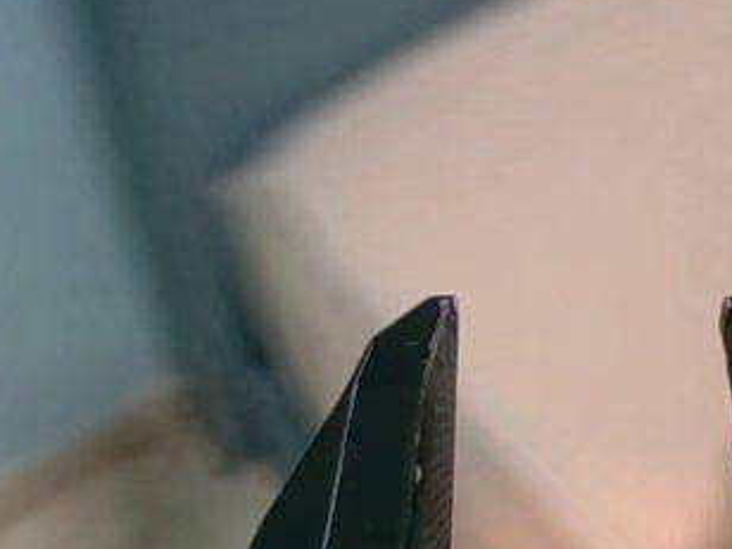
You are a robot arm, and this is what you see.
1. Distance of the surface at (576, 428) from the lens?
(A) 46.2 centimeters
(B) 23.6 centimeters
A
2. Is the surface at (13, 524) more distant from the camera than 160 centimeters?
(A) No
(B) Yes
A
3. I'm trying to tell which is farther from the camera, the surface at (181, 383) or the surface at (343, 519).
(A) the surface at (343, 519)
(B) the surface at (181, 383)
B
